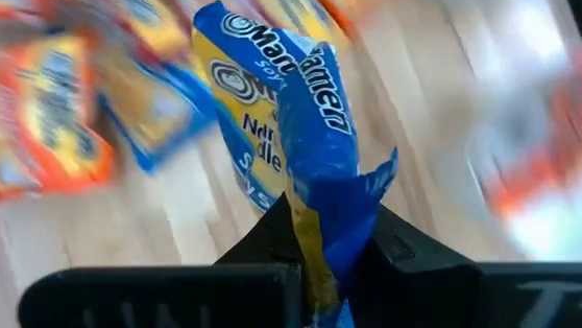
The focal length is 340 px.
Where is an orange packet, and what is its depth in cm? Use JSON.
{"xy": [44, 155], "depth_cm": 26.2}
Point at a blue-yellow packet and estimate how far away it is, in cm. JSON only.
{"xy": [155, 98], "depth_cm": 26.4}
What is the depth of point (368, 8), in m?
0.33
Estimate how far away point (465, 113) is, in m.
0.33
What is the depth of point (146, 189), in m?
0.30
